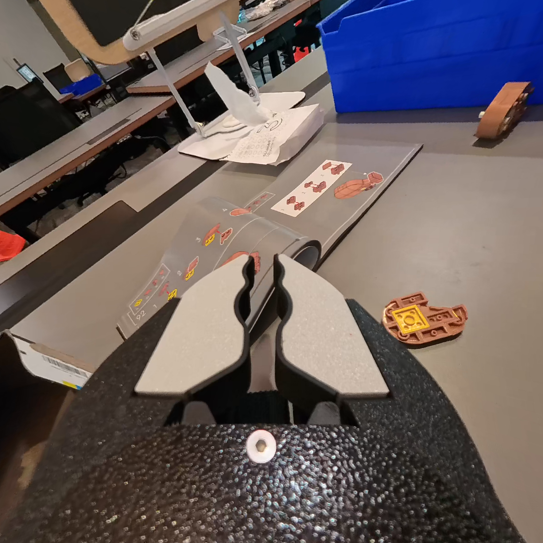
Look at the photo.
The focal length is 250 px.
The spot at pixel (25,189) lies at roughly 114.5cm from the camera.
Along the camera's viewing axis, the spot at pixel (523,502) is 10.5cm out.
Depth-wise, of the spot at pixel (164,397) and the spot at pixel (243,232), the nearer is the spot at pixel (164,397).
